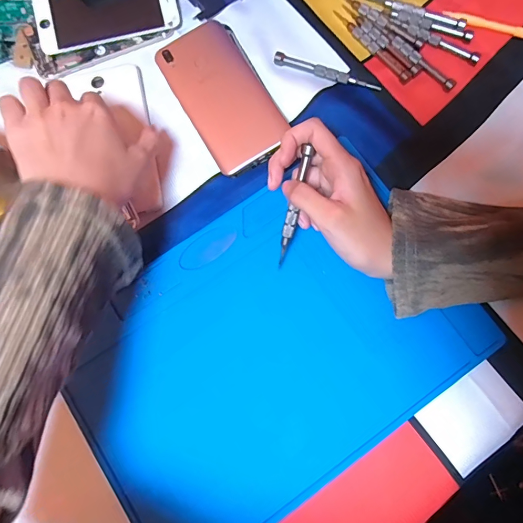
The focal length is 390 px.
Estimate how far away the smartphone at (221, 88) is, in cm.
36.3
